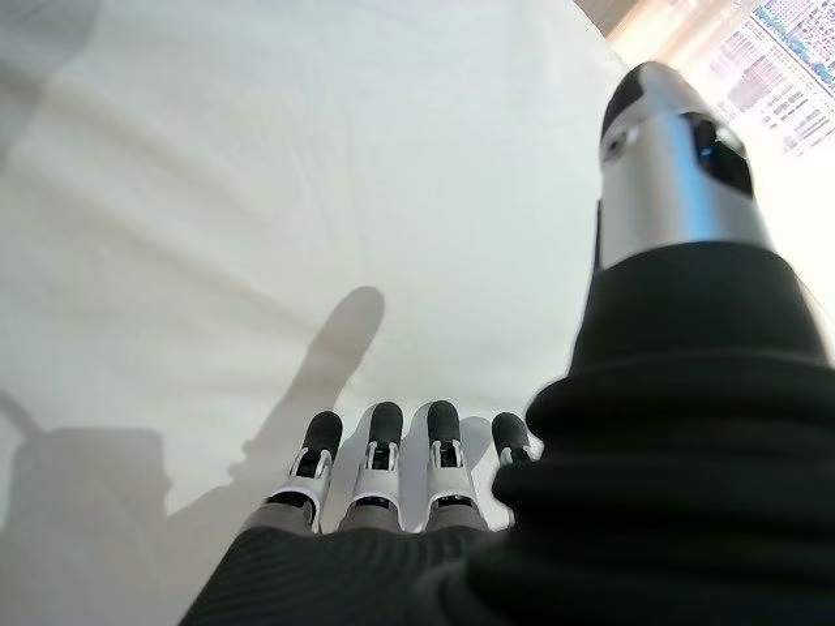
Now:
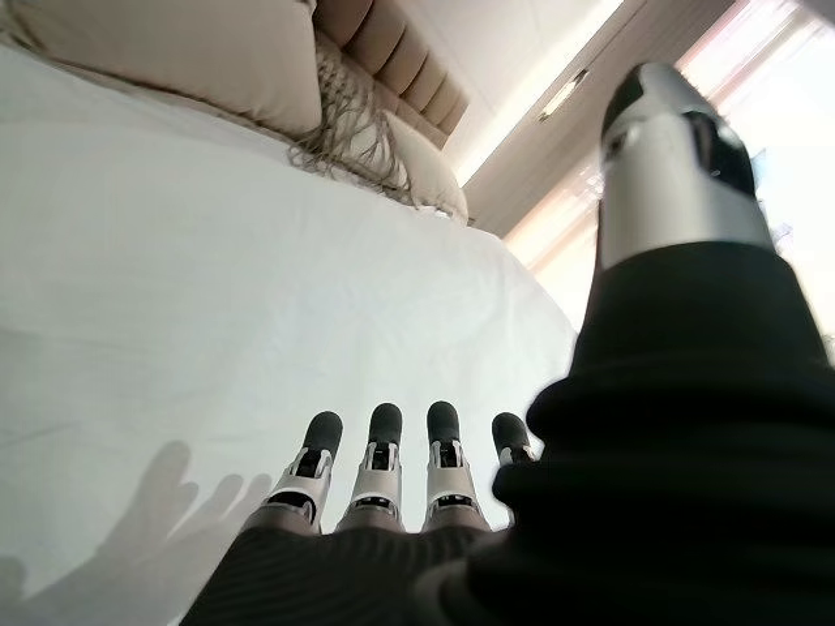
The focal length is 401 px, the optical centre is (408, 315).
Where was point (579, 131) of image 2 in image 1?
out of view
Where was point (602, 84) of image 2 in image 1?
out of view
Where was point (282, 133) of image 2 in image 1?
out of view
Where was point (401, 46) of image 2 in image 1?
out of view
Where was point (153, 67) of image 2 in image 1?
out of view
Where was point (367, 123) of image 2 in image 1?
out of view
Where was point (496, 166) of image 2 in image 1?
out of view
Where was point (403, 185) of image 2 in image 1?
out of view
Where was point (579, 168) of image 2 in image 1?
out of view
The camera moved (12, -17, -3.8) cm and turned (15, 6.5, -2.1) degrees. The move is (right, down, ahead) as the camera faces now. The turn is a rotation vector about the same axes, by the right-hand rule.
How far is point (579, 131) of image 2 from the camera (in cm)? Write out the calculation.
Match in image 1: out of view, so can't triangulate
Depth by eye ≈ 237.8 cm
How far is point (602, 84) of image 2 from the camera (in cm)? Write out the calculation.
Match in image 1: out of view, so can't triangulate
Depth by eye ≈ 224.1 cm
